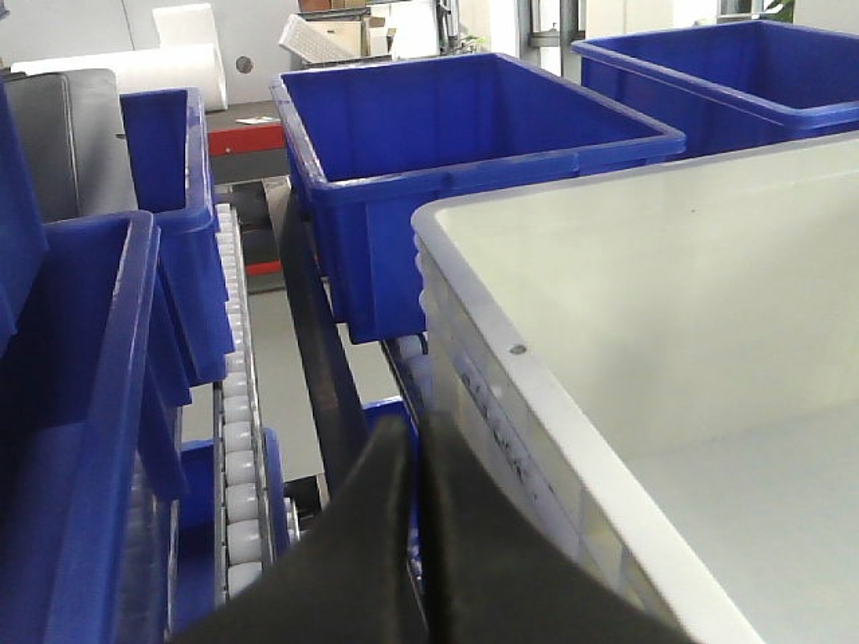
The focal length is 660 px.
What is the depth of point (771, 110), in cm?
62.6
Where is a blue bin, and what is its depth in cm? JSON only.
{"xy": [385, 140], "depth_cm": 100.5}
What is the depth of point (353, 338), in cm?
64.3
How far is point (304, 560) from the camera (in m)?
0.074
